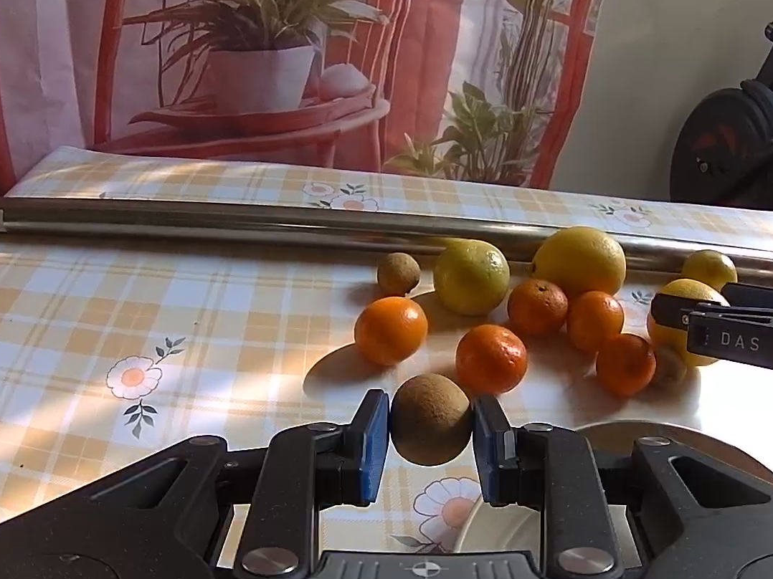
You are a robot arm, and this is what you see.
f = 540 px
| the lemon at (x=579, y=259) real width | 6.2 cm. |
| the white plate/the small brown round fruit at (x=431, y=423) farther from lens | The white plate. |
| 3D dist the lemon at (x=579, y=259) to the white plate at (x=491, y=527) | 19.1 cm. |
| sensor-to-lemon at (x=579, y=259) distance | 33.4 cm. |
